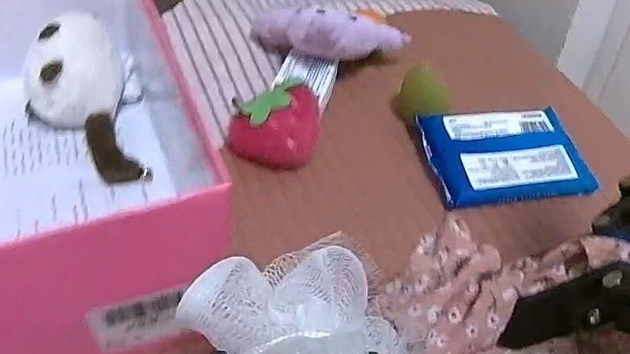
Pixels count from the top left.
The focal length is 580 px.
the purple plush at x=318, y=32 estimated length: 12 centimetres
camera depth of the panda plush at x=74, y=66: 36 centimetres
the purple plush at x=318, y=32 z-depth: 42 centimetres
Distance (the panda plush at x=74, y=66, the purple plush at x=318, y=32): 18 centimetres
